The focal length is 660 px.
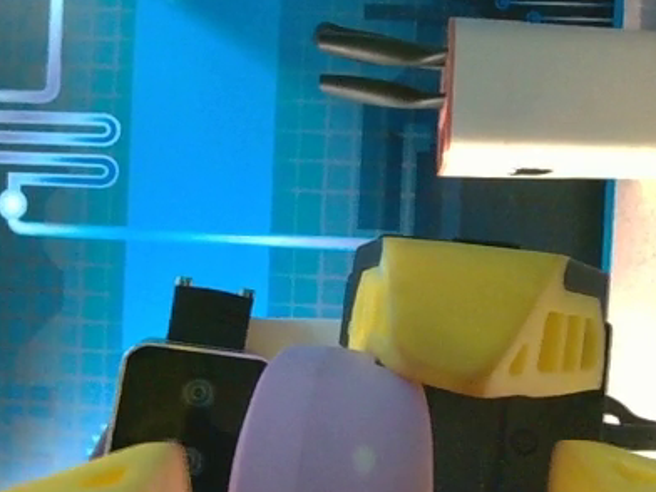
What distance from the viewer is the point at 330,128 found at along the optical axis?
0.828 metres

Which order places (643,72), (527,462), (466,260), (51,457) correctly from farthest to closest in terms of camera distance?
(51,457)
(643,72)
(527,462)
(466,260)

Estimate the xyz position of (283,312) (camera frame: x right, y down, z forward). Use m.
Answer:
(-0.055, 0.084, 0.840)

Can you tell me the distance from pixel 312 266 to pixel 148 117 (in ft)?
0.941

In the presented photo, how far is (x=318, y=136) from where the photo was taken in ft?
2.723

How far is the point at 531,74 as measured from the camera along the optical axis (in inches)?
21.63

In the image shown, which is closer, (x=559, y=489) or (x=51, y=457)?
(x=559, y=489)

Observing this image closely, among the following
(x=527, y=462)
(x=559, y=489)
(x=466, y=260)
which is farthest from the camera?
(x=527, y=462)

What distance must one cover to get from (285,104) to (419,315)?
752mm

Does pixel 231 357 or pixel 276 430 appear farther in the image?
pixel 231 357

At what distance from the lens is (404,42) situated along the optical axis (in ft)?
1.903

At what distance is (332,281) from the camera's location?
0.832 m

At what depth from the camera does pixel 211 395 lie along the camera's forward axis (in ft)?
0.573

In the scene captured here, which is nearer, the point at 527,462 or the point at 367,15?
the point at 527,462

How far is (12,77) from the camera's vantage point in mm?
873

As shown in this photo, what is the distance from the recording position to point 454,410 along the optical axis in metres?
0.168

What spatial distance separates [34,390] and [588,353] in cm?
88.0

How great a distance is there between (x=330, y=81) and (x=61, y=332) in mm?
526

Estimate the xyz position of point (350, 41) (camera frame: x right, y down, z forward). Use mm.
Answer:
(20, -178, 563)

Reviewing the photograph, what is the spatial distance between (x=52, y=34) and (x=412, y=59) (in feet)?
1.740

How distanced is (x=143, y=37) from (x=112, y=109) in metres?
0.101

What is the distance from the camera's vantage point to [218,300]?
0.190 metres

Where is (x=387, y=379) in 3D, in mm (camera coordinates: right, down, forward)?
(9, 20, 98)
